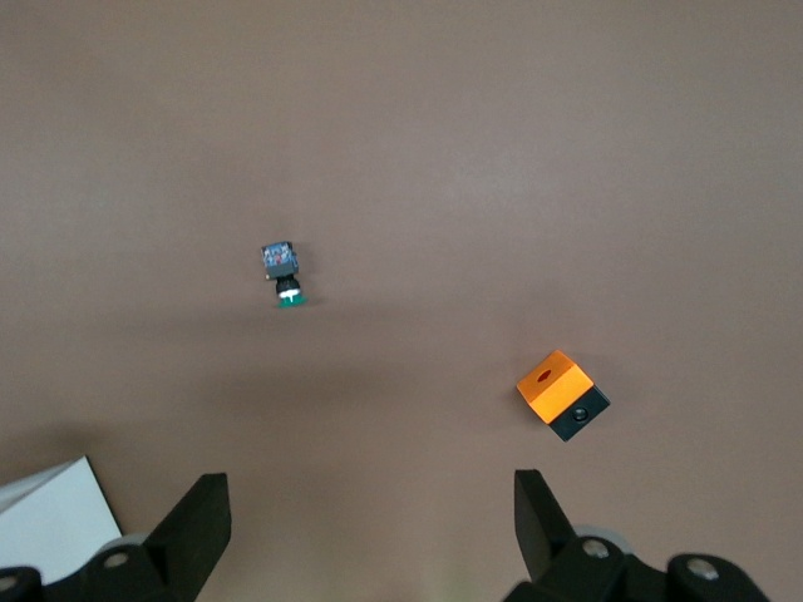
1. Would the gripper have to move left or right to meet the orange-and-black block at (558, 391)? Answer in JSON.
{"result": "right"}
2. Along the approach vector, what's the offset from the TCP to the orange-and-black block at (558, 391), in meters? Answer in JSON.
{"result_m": 0.385}
